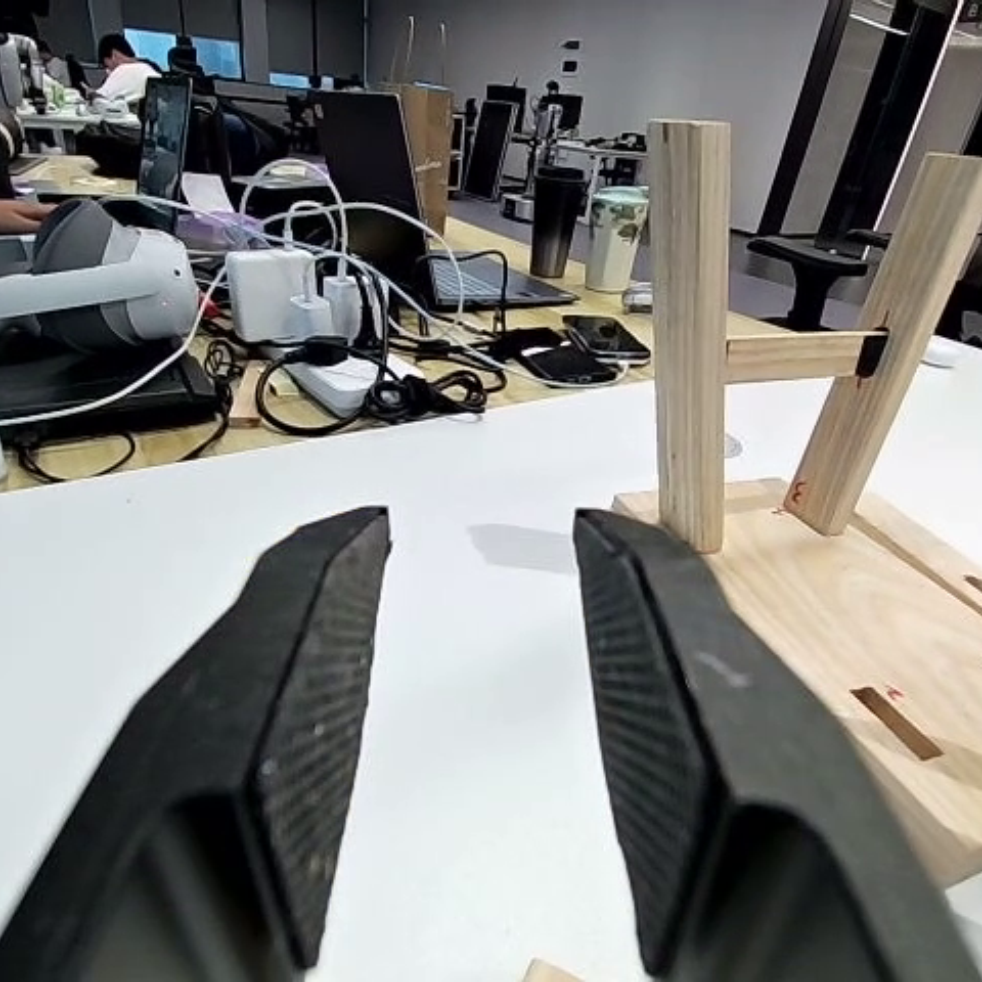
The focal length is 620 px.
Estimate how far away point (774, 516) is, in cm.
39.8
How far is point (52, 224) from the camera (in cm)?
49.0
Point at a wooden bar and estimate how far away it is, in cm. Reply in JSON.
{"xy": [688, 152], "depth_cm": 26.4}
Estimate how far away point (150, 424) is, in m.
0.481
